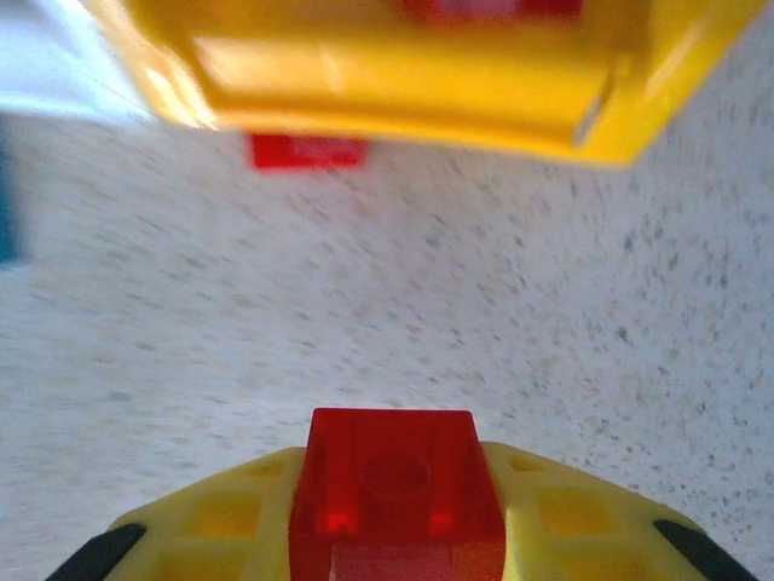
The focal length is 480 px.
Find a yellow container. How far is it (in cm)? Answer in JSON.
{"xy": [582, 90], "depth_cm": 9.7}
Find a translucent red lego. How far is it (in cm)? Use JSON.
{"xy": [396, 501], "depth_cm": 7.1}
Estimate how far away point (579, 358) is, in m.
0.165
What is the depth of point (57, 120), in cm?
15.4
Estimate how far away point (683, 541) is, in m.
0.058
